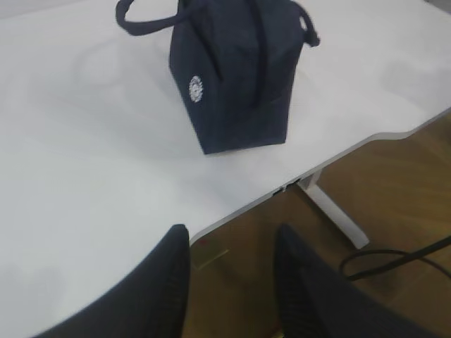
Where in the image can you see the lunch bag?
(237, 77)
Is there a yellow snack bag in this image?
No
